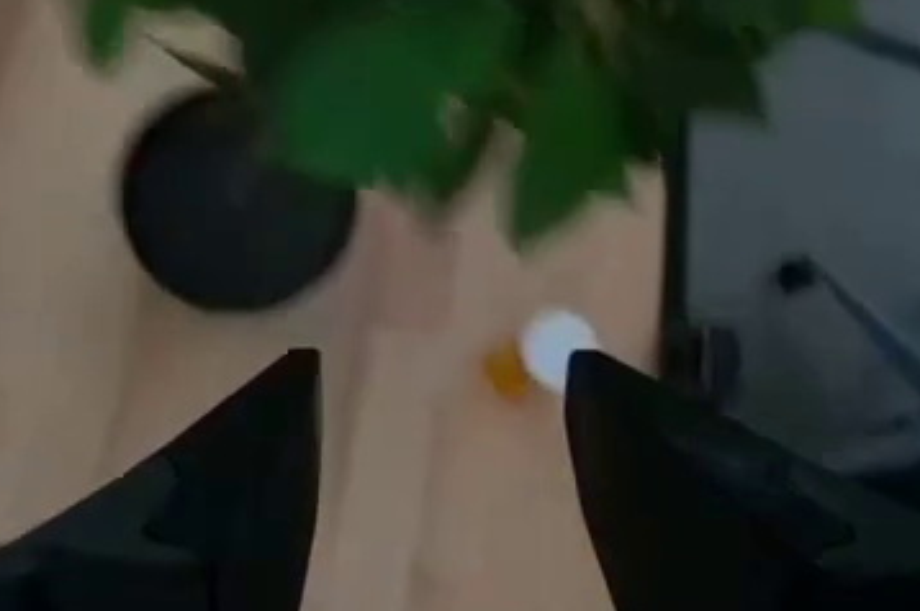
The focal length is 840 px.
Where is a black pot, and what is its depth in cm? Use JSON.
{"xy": [235, 227], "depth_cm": 42.4}
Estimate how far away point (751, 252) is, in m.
1.577
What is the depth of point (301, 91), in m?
0.141
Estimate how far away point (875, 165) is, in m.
1.719
